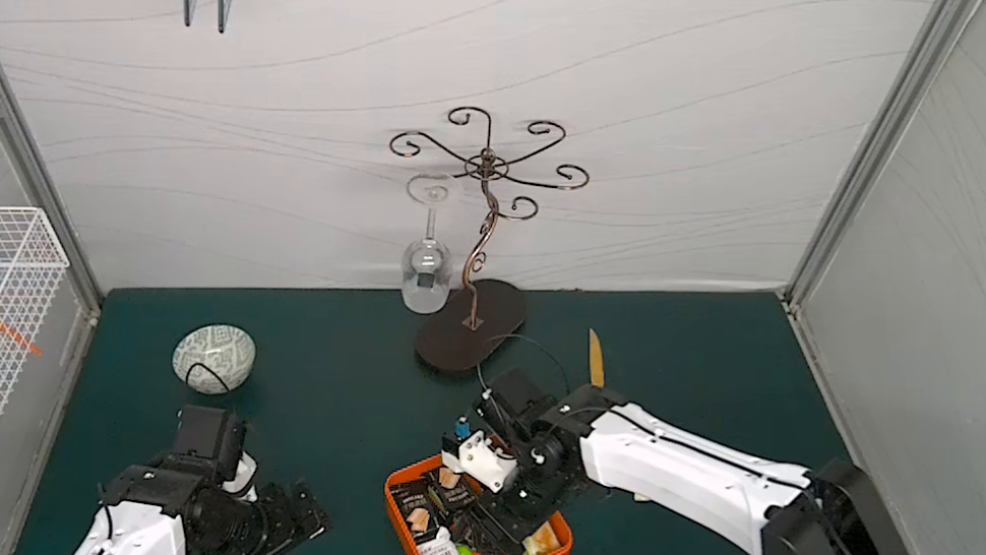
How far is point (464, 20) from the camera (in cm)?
92.7
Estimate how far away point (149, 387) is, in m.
1.073
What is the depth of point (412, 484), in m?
0.982
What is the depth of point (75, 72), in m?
0.975
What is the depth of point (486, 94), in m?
1.012
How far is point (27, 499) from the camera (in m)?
1.037
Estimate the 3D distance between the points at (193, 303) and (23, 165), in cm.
32.7
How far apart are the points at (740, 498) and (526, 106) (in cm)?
66.6
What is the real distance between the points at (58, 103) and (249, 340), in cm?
40.5
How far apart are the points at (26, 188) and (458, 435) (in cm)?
73.0
